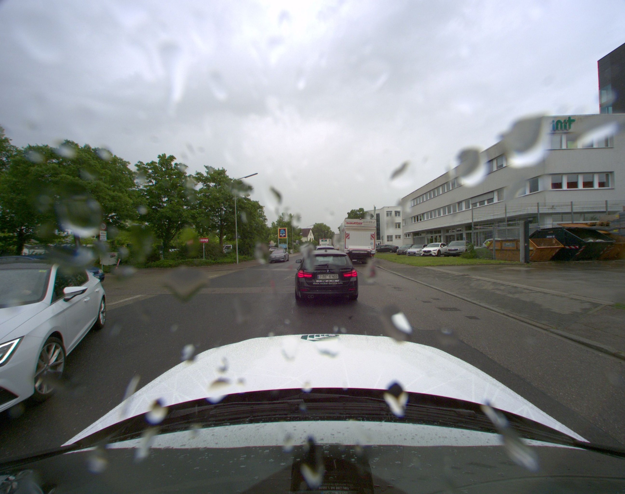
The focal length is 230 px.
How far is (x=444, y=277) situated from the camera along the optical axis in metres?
10.8

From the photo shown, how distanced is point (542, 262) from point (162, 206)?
1118 inches

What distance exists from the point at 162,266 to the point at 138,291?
11.9 metres

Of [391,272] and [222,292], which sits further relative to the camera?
[391,272]

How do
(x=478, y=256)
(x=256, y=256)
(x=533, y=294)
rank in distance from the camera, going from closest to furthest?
(x=533, y=294) < (x=478, y=256) < (x=256, y=256)

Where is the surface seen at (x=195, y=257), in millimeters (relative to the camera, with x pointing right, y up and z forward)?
(-11616, -1128, 22345)

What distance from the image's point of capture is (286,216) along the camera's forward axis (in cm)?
6736

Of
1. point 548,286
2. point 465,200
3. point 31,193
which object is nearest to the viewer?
point 548,286

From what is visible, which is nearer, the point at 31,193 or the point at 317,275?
the point at 317,275

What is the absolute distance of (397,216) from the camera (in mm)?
70614

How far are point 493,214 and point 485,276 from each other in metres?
19.4

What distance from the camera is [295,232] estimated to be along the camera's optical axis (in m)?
69.0

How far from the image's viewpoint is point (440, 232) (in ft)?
142

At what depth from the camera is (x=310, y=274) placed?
593cm

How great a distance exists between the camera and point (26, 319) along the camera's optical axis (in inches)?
94.7

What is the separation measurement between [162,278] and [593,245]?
24651mm

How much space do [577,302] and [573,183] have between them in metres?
31.9

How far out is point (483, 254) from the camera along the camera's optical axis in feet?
64.3

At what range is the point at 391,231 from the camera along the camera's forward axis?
232ft

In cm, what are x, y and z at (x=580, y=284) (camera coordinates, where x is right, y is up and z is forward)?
(827, -121, 735)

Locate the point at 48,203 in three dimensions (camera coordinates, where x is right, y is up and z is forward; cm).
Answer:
(-1535, 238, 1337)

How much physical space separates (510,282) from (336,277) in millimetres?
7004

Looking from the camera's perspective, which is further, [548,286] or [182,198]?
[182,198]
